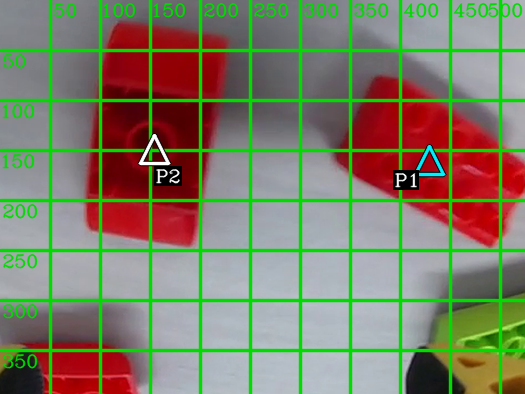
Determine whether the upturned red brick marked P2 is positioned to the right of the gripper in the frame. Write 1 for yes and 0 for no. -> 0
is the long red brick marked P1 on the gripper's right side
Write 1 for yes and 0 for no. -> 1
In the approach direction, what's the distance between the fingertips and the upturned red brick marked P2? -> 5.0 cm
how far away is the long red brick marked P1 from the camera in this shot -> 12.5 cm
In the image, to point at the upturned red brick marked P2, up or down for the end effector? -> up
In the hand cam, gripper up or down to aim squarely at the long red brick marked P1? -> up
